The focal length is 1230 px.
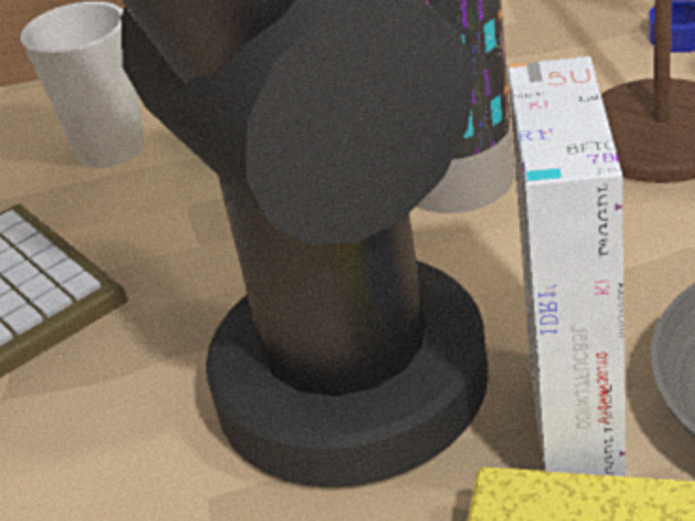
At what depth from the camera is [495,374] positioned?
642mm

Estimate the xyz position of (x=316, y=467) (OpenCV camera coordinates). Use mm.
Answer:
(-14, 98, 588)

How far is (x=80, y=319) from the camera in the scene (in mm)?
714

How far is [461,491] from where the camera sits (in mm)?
586

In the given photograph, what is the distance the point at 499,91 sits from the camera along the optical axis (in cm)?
71.8

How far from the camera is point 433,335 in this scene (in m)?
0.621

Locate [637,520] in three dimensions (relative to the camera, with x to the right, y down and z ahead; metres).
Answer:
(0.122, 0.109, 0.516)

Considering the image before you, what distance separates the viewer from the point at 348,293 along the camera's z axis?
56.0cm

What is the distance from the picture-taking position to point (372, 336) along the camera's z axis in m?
0.580

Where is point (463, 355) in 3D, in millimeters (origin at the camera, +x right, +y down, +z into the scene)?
(57, 47, 606)

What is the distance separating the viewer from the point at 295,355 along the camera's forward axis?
23.15 inches

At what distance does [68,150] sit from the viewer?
0.876m
